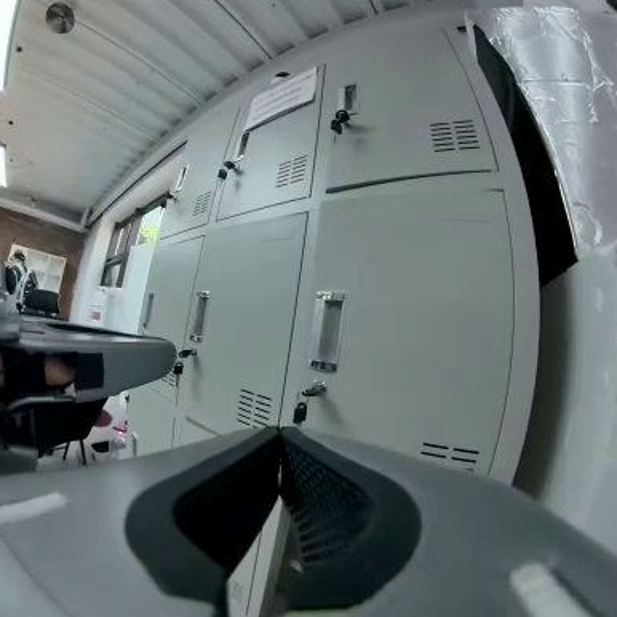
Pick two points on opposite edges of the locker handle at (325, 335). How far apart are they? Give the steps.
Physical span ≈ 10.9 cm
Edge pixels: (322, 370), (331, 290)
Apparent span = √((331 − 322)² + (370 − 290)²) = 81 px
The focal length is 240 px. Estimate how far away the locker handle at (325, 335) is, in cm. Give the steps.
Depth = focal length × physical span ÷ apparent span = 240 × 10.9 ÷ 81 = 32.3 cm
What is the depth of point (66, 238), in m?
3.203
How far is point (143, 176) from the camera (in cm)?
237.4
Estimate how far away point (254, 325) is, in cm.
41.5
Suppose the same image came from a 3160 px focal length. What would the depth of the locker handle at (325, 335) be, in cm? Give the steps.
Depth = focal length × physical span ÷ apparent span = 3160 × 10.9 ÷ 81 = 425.2 cm
